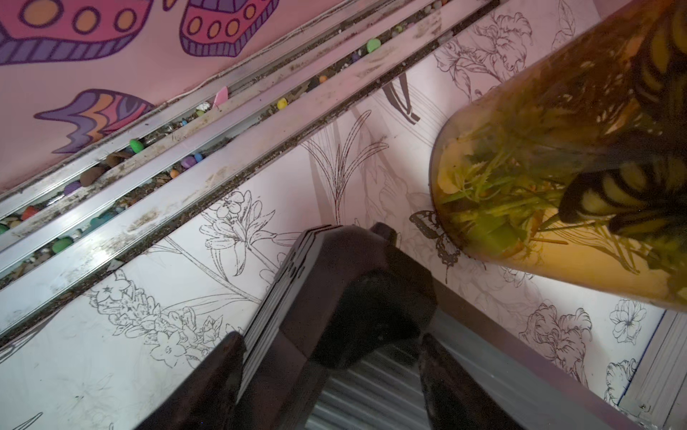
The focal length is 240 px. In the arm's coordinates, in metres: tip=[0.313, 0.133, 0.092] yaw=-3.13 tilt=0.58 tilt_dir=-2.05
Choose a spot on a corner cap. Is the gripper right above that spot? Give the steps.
Corner cap: at (353, 297)
Spot straight below the gripper: (333, 346)
Error right in the image ≈ 0.005 m
Error up in the image ≈ 0.021 m
Image right, in the arm's axes = (cos(yaw), sin(yaw)) = (cos(-3.13), sin(-3.13)) = (-1.000, -0.012)
Image up, in the arm's axes = (-sin(yaw), cos(yaw)) = (0.012, -1.000)
Move = error right × image right + error up × image up = 0.005 × (-1.000, -0.012) + 0.021 × (0.012, -1.000) = (-0.005, -0.021) m
New position = tip + move = (0.313, 0.133) + (-0.005, -0.021) = (0.308, 0.112) m
Length of the move = √((-0.005)² + (-0.021)²) = 0.022 m
Lined up (within 0.02 m)? 0.022 ≥ 0.02, so no
